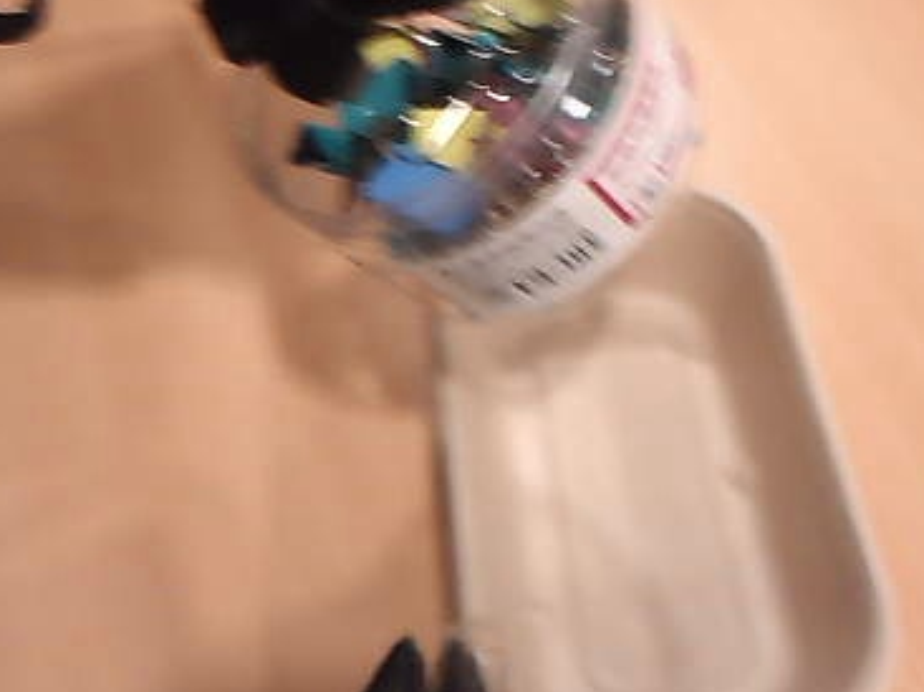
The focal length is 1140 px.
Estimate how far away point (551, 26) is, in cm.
27.7
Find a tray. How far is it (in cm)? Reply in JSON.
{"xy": [662, 526], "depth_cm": 37.1}
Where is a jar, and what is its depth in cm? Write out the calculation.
Position in the image: (498, 135)
Endpoints: (390, 23), (658, 204)
Size in pixels = √((658 - 390)² + (204 - 23)²) = 323 px
Physical size ≈ 7.8 cm
Distance from the camera = focal length × physical size / size in pixels = 1140 × 7.8 / 323 = 27.5 cm
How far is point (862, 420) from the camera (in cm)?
39.0
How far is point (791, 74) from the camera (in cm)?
48.2
